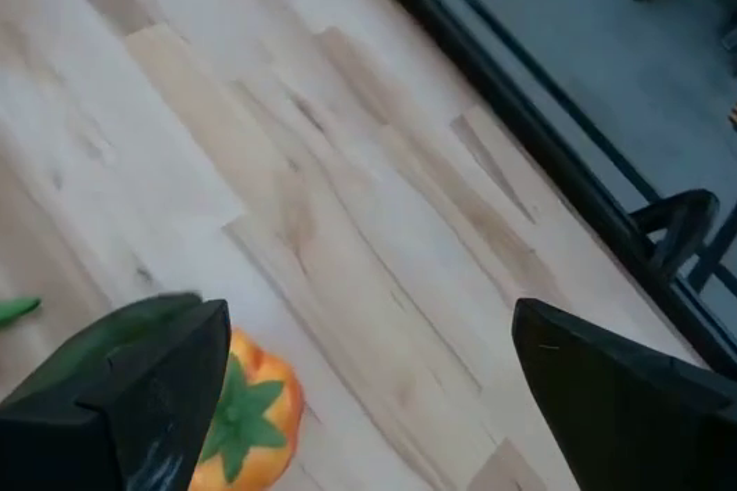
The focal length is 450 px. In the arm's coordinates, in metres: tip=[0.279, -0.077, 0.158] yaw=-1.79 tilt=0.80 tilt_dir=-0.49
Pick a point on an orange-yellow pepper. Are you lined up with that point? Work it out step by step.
Orange-yellow pepper: at (249, 450)
Spot straight below the gripper: (292, 375)
Gap right in the image ≈ -0.018 m
Gap up in the image ≈ -0.032 m
Image right, in the arm's axes = (cos(yaw), sin(yaw)) = (cos(-1.79), sin(-1.79)) = (-0.217, -0.976)
Image up, in the arm's axes = (-sin(yaw), cos(yaw)) = (0.976, -0.217)
Move = gap right × image right + gap up × image up = -0.018 × (-0.217, -0.976) + (-0.032) × (0.976, -0.217) = (-0.027, 0.025) m
New position = tip + move = (0.279, -0.077) + (-0.027, 0.025) = (0.252, -0.052) m
Distance to move = √((-0.027)² + 0.025²) = 0.037 m
Lined up (within 0.02 m)? 0.037 ≥ 0.02, so no
